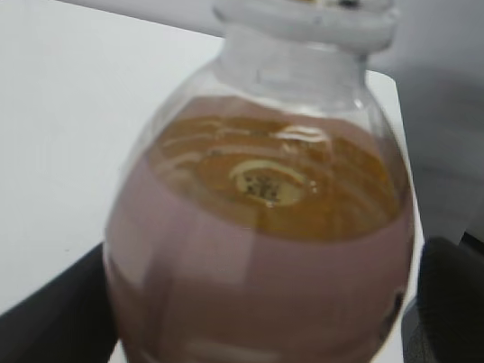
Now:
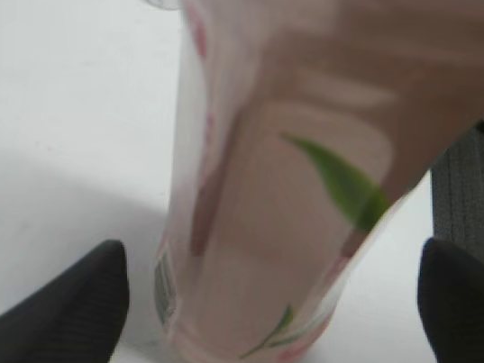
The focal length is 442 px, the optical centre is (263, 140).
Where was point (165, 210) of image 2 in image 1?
out of view
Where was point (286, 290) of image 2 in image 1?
out of view
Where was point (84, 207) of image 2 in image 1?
out of view
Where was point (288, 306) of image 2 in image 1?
out of view
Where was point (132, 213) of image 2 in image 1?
out of view
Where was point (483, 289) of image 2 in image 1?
on the gripper
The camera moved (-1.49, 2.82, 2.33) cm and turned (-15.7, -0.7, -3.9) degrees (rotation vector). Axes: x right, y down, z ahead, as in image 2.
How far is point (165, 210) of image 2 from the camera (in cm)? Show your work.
Match in image 1: out of view, so can't triangulate
Estimated depth: about 20.3 cm
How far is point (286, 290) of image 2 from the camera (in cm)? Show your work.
Match in image 1: out of view, so can't triangulate
Estimated depth: about 10.3 cm
